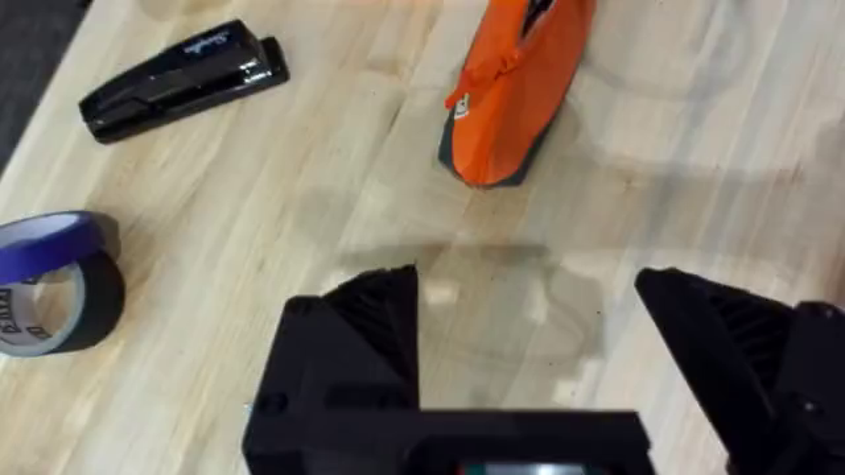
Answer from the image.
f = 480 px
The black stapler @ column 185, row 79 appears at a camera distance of 40 cm.
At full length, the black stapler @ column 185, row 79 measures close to 18 cm.
